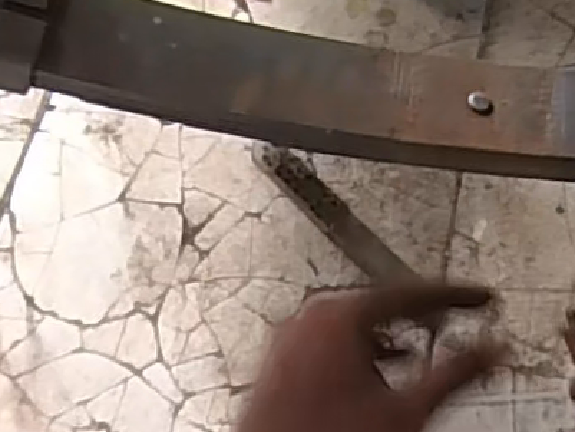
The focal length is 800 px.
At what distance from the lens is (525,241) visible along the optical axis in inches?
27.70

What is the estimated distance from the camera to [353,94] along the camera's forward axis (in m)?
0.484

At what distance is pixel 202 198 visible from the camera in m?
0.752

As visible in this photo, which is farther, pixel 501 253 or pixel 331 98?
pixel 501 253

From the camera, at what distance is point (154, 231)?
748 mm

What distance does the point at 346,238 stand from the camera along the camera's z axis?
707mm

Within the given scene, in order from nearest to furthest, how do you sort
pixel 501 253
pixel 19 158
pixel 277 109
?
pixel 277 109
pixel 501 253
pixel 19 158

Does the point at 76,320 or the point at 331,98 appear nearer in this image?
the point at 331,98

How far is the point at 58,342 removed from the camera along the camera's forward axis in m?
0.723

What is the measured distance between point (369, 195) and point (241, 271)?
13.3 cm

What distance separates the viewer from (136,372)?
0.711 m

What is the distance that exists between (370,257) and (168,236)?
18.4cm

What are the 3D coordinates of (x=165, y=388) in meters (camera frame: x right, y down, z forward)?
(-0.099, 0.142, 0.705)

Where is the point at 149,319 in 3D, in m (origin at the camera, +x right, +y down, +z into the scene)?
(-0.116, 0.088, 0.725)

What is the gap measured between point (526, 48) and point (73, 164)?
444 mm

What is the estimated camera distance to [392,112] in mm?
482

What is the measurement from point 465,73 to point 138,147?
0.376 m

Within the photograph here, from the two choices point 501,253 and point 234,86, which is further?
point 501,253

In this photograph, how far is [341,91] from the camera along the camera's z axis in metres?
0.483

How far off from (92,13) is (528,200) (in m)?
0.424

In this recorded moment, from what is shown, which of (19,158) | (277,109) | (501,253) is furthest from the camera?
(19,158)

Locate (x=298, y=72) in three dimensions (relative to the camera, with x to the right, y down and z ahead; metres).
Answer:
(0.007, -0.086, 0.482)

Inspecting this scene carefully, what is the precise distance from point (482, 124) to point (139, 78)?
0.203 metres
